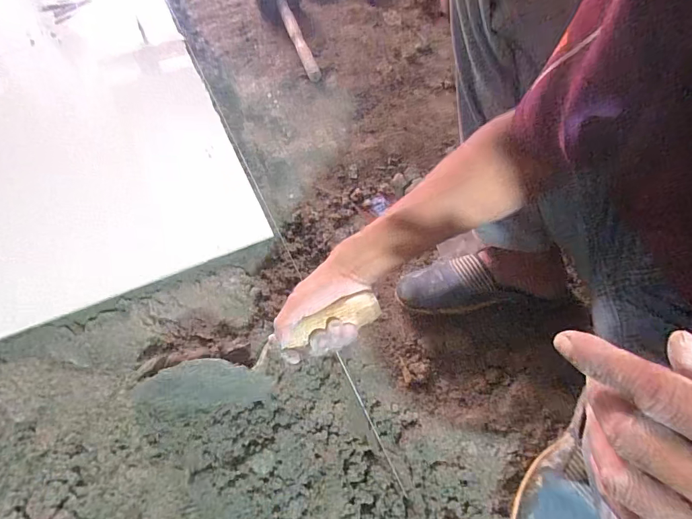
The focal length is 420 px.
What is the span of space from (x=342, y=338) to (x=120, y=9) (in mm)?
911

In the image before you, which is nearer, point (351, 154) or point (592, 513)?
point (592, 513)

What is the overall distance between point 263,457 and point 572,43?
1.546 ft

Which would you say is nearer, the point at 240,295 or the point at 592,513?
the point at 592,513

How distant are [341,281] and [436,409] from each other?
0.230m

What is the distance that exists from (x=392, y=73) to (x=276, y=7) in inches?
11.85

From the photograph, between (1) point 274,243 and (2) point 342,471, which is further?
(1) point 274,243

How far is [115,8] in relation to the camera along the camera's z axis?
2.970ft

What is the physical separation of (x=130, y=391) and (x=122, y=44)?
72.8cm

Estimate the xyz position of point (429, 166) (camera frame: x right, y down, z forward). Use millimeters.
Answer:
(150, -167, 755)

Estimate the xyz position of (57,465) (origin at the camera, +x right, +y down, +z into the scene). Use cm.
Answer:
(-33.3, 23.8, 48.4)

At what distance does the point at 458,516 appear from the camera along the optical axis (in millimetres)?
483

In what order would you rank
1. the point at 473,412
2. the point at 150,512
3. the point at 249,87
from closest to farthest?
the point at 150,512 → the point at 473,412 → the point at 249,87

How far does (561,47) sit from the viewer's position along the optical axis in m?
0.273

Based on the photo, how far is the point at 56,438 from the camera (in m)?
0.501

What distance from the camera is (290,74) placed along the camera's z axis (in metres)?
0.868

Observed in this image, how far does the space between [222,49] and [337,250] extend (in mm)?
690

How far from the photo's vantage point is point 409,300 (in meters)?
0.589

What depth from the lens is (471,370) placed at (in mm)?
579

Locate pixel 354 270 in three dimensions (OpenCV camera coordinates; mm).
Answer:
(10, 12, 463)

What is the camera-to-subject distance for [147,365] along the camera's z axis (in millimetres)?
516

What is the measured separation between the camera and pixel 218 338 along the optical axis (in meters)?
0.560

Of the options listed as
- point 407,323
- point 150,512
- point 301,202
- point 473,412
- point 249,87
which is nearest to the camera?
point 150,512
